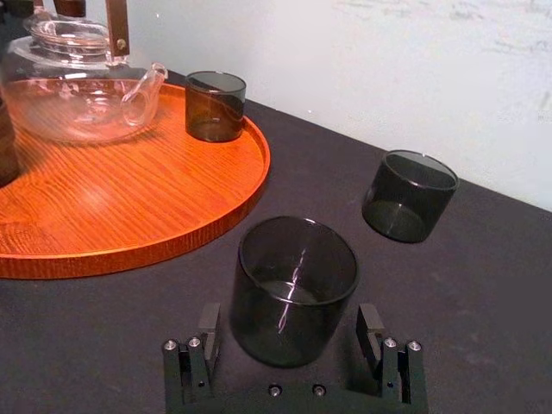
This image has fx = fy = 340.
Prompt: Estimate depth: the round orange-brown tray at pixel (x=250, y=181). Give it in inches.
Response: 13.1 inches

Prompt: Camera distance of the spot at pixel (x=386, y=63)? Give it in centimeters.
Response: 42.2 centimeters

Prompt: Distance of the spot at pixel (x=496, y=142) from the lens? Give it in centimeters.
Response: 40.5 centimeters

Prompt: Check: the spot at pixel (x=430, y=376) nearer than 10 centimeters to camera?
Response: no

